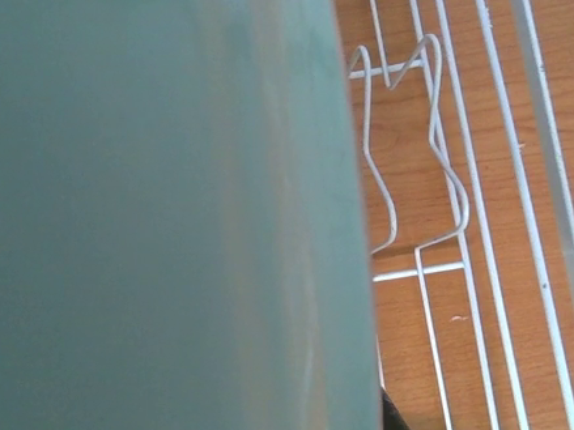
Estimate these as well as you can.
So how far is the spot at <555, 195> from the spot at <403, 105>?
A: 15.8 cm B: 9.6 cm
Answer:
B
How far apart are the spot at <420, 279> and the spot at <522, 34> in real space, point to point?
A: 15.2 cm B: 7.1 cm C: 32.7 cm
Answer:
A
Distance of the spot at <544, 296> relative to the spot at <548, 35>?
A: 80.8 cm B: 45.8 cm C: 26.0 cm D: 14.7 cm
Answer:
D
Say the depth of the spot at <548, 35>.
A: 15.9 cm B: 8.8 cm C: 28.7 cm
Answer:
C
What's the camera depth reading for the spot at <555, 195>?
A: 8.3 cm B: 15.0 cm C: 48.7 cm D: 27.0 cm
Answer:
D
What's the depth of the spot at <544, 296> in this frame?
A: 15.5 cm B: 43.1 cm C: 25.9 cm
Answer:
C
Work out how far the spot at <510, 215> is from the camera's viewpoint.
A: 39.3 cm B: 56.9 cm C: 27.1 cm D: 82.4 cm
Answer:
C
